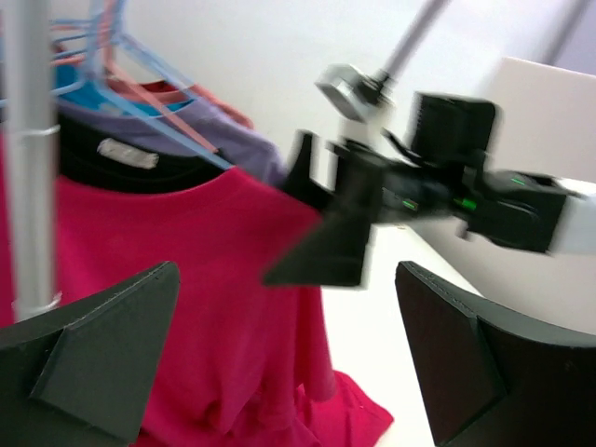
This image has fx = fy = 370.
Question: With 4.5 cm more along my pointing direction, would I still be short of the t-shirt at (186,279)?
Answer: Yes

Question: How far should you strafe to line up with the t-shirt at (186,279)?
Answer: 9.0 cm left

